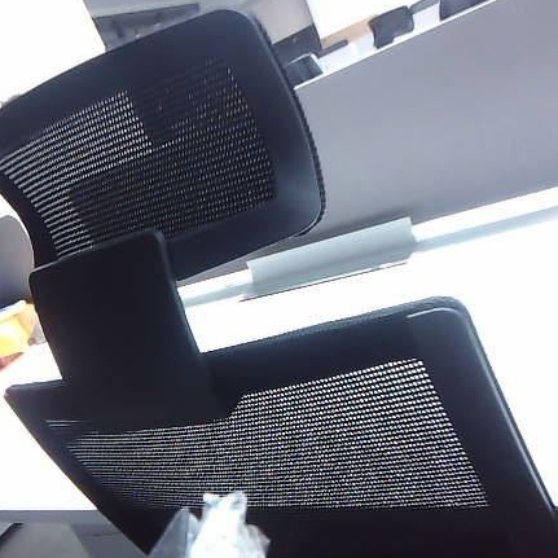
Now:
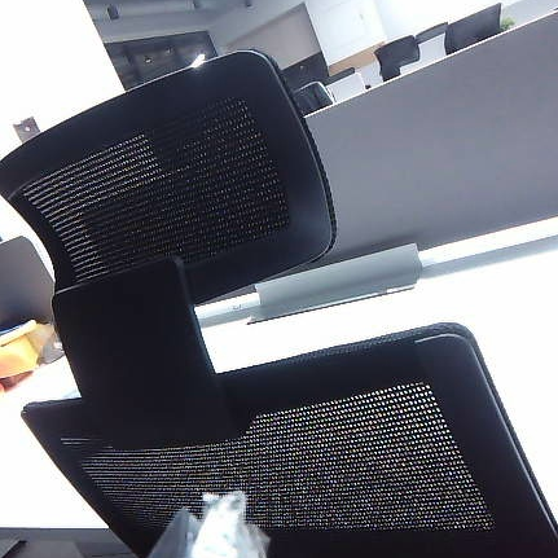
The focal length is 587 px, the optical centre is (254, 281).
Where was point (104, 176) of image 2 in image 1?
[83, 147]
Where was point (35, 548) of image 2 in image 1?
[30, 529]
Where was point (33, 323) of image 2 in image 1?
[22, 303]
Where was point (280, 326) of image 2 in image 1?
[271, 304]
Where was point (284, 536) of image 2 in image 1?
[275, 515]
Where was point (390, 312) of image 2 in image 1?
[381, 288]
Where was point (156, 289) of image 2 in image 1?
[134, 265]
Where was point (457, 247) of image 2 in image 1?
[452, 221]
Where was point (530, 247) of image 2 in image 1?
[525, 220]
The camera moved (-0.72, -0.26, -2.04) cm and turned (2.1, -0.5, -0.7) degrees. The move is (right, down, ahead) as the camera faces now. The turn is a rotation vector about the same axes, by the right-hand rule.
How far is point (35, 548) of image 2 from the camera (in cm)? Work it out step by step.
Match in image 1: (30, 529)
Lens distortion: small
Corrected for the turn = (30, 529) rotated by (-2.1, 0.5, 0.7) degrees = (29, 551)
Parallax in x = 29 - 35 = -6 px, too small to triangulate
Estimated depth: about 269.5 cm
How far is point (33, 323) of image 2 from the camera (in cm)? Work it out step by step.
Match in image 1: (22, 303)
Lens distortion: small
Corrected for the turn = (22, 303) rotated by (-2.1, 0.5, 0.7) degrees = (27, 322)
Parallax in x = 27 - 33 = -6 px, too small to triangulate
Estimated depth: about 184.2 cm
